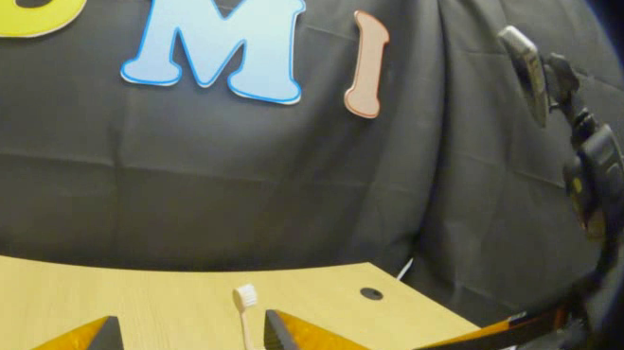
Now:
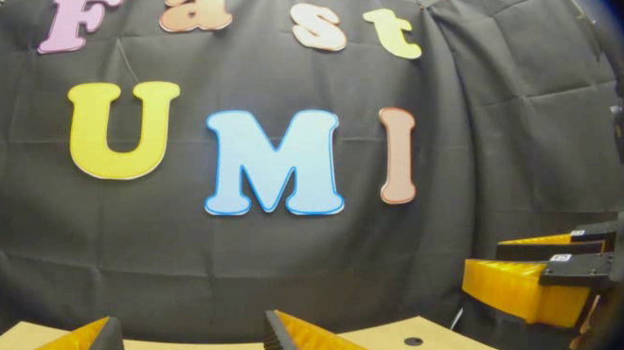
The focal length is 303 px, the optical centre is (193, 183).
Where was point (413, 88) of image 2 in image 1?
[392, 9]
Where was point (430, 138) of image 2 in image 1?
[402, 62]
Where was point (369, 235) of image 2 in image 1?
[324, 145]
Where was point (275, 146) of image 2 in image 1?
[223, 14]
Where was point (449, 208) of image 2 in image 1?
[411, 142]
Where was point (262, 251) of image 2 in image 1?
[189, 140]
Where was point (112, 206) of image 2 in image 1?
[2, 69]
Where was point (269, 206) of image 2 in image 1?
[205, 80]
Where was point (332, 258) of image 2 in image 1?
[277, 164]
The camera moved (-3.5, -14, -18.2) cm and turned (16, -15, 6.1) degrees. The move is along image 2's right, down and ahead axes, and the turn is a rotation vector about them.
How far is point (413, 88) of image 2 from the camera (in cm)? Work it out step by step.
In image 1: (392, 9)
Lens distortion: too large to triangulate
Depth ≈ 84.2 cm
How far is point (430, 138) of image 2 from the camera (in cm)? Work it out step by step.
In image 1: (402, 62)
Lens distortion: too large to triangulate
Depth ≈ 80.6 cm
